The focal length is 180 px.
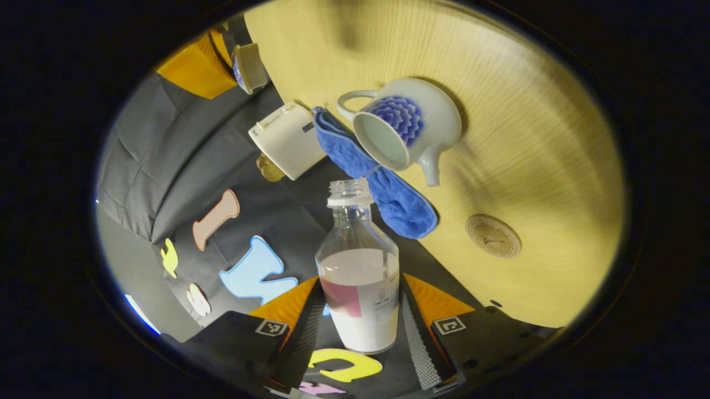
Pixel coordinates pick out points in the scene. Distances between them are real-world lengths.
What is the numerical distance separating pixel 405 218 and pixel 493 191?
0.21 meters

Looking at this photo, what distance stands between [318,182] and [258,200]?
0.21 m

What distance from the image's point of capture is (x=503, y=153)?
113 mm

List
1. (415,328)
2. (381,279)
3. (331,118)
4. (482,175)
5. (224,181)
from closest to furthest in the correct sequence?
1. (415,328)
2. (381,279)
3. (482,175)
4. (331,118)
5. (224,181)

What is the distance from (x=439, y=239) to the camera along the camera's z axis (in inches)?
14.81

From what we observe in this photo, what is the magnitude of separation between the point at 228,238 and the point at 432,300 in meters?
0.63

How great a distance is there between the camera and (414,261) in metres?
0.52

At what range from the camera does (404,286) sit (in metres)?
0.11

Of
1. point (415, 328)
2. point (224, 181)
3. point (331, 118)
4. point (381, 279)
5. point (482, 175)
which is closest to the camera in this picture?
point (415, 328)

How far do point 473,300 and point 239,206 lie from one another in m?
0.89

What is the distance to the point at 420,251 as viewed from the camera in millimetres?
526

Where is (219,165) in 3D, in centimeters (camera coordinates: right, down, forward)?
(-41.0, -13.0, 40.6)

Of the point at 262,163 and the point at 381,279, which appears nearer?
the point at 381,279

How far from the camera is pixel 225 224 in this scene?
0.48 metres

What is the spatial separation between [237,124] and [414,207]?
1.823ft

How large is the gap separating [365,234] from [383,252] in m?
0.02

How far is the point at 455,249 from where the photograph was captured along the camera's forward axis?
0.34 meters

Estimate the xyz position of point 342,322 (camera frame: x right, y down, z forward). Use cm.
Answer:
(-1.0, 10.1, 10.4)

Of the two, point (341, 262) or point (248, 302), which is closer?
point (341, 262)

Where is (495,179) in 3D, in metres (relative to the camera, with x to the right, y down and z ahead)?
(0.144, -0.028, 0.141)

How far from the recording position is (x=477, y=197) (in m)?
0.18

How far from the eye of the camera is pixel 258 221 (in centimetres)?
51.0

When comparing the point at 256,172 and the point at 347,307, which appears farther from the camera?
the point at 256,172
